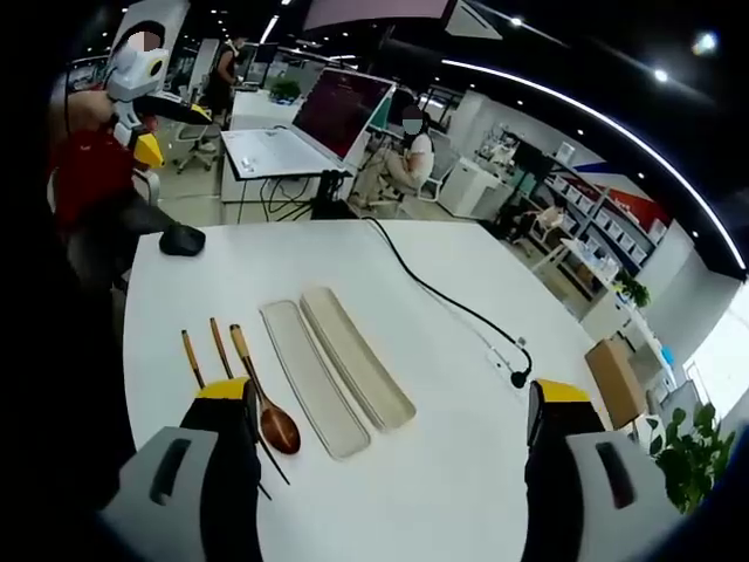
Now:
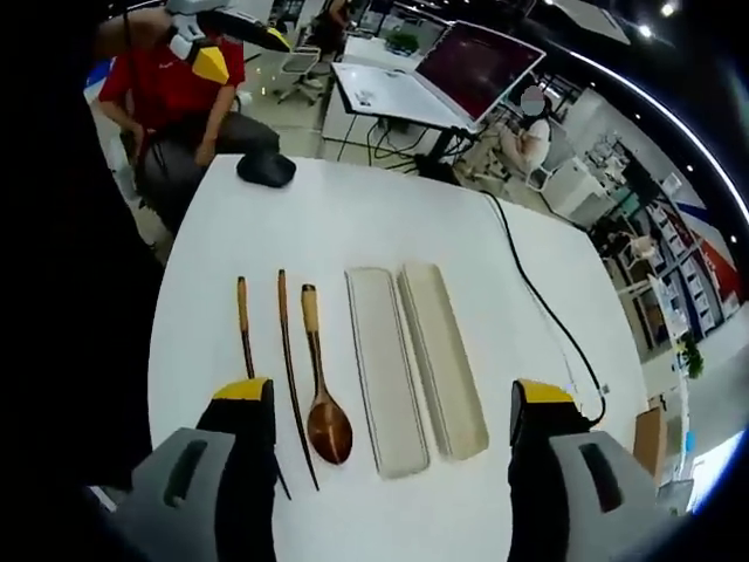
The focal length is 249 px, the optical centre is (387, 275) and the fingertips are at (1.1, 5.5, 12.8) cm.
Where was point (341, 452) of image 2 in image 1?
[293, 444]
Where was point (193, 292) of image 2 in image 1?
[149, 349]
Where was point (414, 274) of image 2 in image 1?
[313, 299]
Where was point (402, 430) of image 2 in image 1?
[337, 418]
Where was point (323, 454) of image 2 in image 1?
[280, 449]
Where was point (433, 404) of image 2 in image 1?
[356, 392]
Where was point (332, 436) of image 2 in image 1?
[283, 433]
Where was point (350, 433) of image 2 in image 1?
[296, 428]
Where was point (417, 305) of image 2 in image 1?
[320, 321]
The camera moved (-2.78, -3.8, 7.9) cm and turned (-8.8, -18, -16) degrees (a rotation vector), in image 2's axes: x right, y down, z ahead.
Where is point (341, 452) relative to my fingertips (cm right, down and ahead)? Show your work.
In image 1: (293, 444)
Lens distortion: too large to triangulate
Depth by eye ~ 17.2 cm
Right of the camera ~ -4.0 cm
Down from the camera ~ 15.3 cm
From the fingertips = (right, down, depth) - fingertips = (-4.0, 15.3, 17.2) - (1.1, 5.5, 12.8) = (-5.1, 9.8, 4.4) cm
Between the fingers? no
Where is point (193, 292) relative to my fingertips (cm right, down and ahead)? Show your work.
In image 1: (149, 349)
Lens distortion: too large to triangulate
Depth by eye ~ 21.2 cm
Right of the camera ~ -21.3 cm
Down from the camera ~ 1.8 cm
From the fingertips = (right, down, depth) - fingertips = (-21.3, 1.8, 21.2) - (1.1, 5.5, 12.8) = (-22.4, -3.7, 8.4) cm
Between the fingers? no
